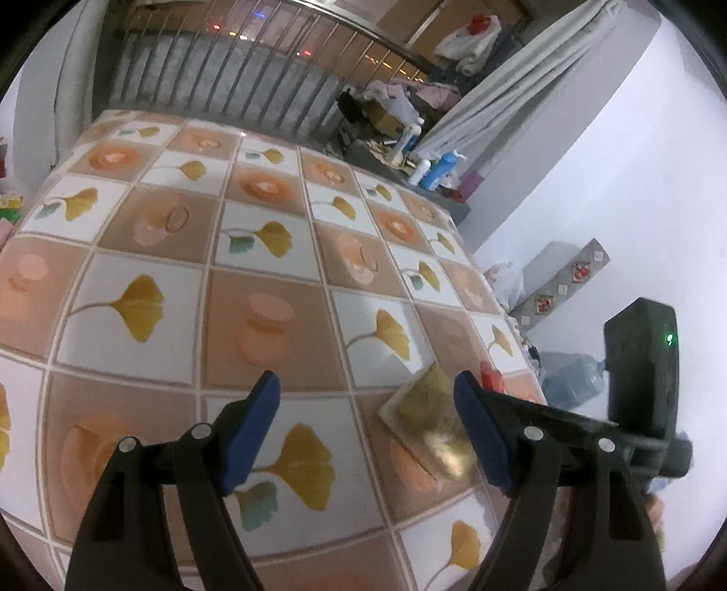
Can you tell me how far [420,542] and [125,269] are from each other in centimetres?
27.4

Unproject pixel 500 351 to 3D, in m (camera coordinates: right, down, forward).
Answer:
(0.180, 0.058, 0.334)

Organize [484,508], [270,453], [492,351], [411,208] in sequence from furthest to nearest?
[411,208]
[492,351]
[484,508]
[270,453]

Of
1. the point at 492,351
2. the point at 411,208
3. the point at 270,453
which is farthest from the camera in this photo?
the point at 411,208

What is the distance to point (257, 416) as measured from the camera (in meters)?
0.09

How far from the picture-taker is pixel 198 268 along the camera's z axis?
18.2cm

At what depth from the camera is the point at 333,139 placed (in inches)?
73.84

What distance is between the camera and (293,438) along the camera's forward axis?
0.15 meters

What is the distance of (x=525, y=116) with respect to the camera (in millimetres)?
1024

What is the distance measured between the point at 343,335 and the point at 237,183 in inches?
8.35

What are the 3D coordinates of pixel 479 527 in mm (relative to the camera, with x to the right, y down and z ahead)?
(92, 174, 156)

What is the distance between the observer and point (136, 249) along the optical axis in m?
0.16

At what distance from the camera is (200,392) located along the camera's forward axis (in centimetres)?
13.3

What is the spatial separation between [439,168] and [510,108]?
0.68 m

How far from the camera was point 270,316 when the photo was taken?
193 mm

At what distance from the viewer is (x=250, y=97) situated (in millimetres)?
1491

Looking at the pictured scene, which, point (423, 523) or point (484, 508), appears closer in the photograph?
point (423, 523)

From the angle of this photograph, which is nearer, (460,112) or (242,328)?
(242,328)

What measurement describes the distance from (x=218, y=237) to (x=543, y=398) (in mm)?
439

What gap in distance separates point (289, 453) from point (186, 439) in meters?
0.09

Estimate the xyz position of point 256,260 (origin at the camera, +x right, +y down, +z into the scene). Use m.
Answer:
(-0.088, -0.039, 0.219)

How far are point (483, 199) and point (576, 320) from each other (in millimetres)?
900

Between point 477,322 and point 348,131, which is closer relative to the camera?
point 477,322
